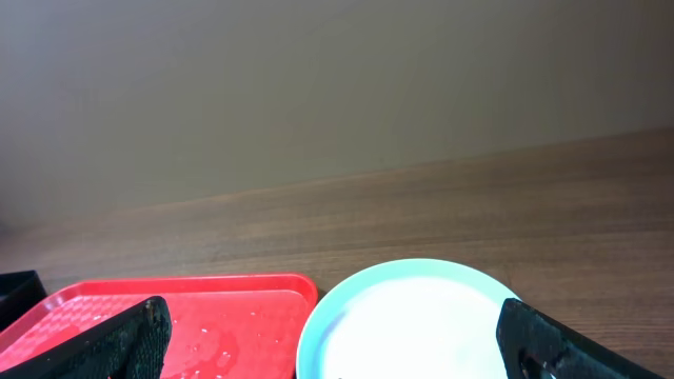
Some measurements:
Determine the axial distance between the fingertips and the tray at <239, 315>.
0.208 metres.
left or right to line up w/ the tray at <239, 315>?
Left.
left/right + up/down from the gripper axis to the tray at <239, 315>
0.104 metres left; 0.209 metres down.
